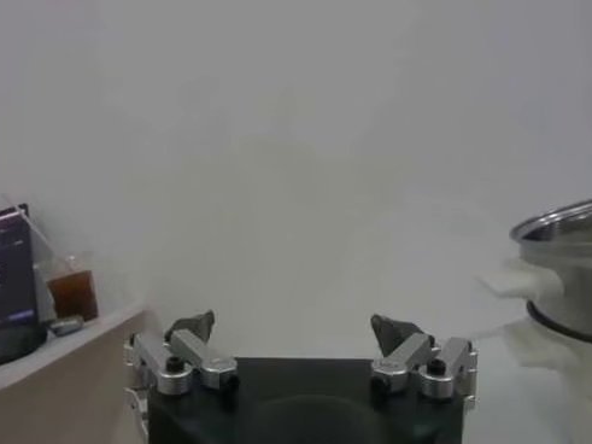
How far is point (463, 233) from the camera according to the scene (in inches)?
27.63

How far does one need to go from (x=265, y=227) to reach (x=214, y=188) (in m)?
0.127

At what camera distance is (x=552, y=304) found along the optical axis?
0.332 m

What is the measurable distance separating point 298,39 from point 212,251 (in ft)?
1.410

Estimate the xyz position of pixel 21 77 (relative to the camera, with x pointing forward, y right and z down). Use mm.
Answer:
(820, -590, -309)

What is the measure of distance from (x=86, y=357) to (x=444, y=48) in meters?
0.934

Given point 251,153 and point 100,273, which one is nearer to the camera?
point 251,153

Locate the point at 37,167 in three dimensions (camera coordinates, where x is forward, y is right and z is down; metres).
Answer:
(0.827, -0.557, -0.118)

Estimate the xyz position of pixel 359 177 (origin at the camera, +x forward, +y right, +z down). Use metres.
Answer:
(0.723, 0.115, -0.079)

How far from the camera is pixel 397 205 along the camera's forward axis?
71.6cm

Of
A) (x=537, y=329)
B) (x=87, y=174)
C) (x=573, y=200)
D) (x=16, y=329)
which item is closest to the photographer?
(x=537, y=329)

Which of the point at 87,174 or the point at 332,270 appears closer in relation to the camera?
the point at 332,270

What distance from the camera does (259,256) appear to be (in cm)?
76.2

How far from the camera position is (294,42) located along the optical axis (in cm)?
72.7

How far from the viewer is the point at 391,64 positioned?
703 millimetres

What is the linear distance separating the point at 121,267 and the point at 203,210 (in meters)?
0.219

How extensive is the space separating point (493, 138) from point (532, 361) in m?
0.453

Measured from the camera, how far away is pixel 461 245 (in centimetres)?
70.4

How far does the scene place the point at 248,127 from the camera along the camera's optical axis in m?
0.750

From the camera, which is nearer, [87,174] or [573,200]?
[573,200]

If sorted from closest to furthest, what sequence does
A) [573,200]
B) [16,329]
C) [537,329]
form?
[537,329] < [16,329] < [573,200]

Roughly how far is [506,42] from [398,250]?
390mm

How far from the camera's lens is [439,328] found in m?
0.716
